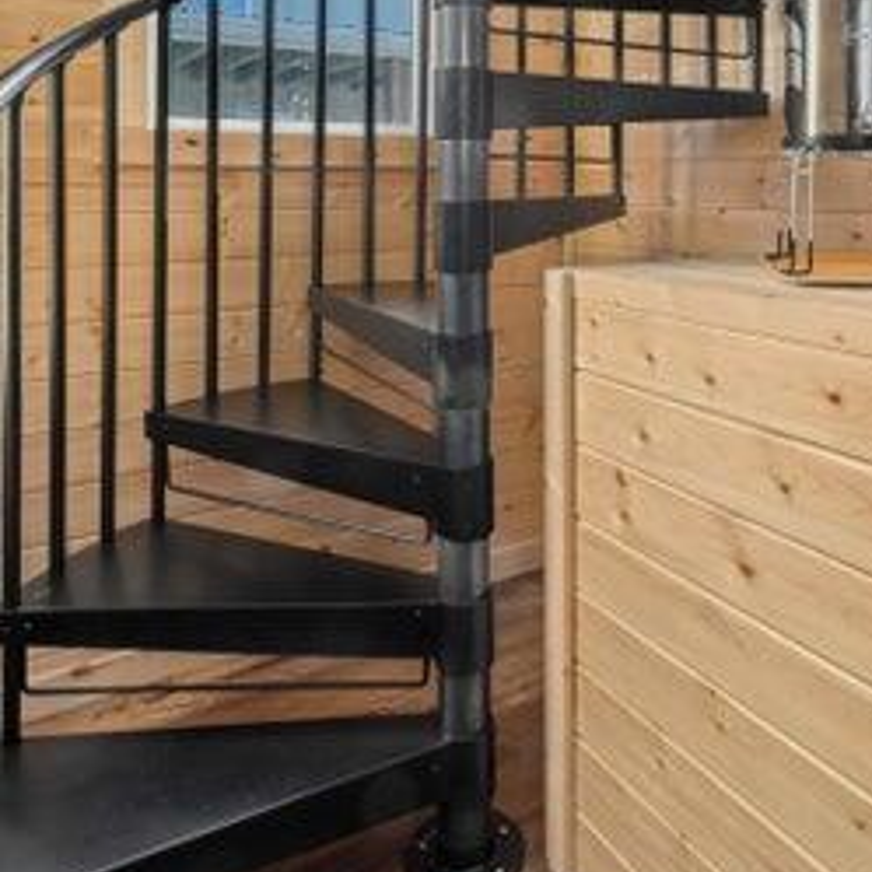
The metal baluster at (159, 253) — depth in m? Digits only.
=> 2.11
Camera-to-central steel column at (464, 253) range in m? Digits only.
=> 1.80
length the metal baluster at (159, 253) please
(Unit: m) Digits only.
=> 0.94
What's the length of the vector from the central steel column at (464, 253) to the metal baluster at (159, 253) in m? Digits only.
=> 0.65
